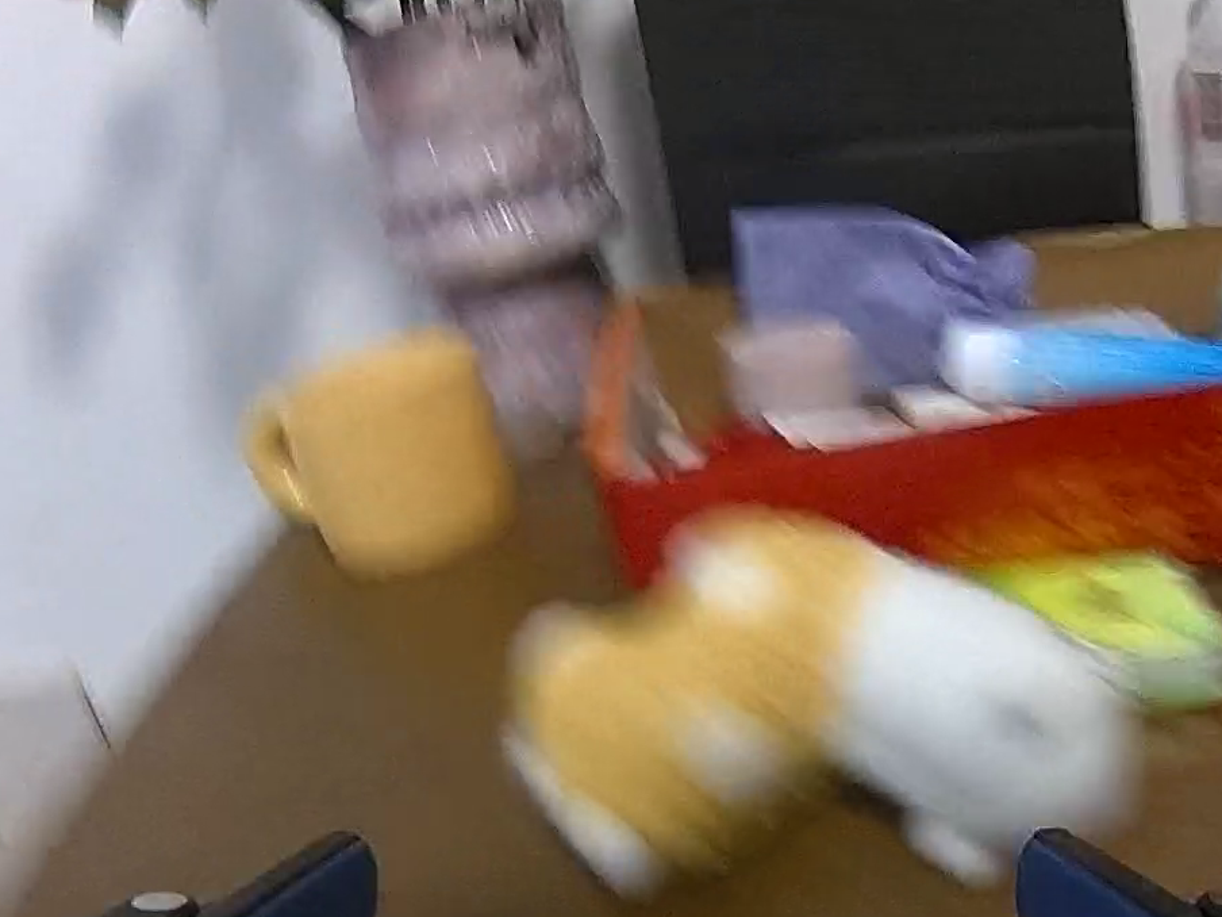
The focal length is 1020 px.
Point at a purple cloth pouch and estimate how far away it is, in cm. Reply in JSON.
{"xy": [894, 280], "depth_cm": 45.0}
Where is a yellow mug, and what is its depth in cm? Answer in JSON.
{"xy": [383, 452], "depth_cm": 40.6}
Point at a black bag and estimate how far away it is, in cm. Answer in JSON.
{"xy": [879, 6], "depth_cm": 44.0}
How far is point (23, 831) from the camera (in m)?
0.833
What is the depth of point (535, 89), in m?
0.469
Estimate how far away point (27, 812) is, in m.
0.820
